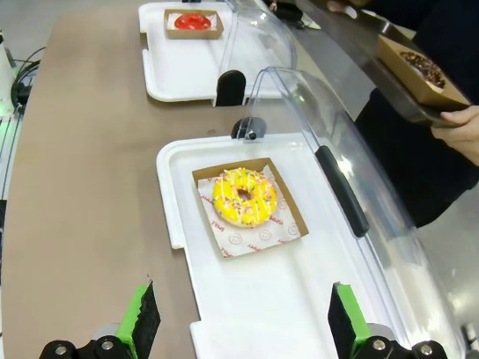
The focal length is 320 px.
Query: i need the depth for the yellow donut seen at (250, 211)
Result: 44.0 centimetres
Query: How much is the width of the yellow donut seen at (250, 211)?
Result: 9.2 centimetres
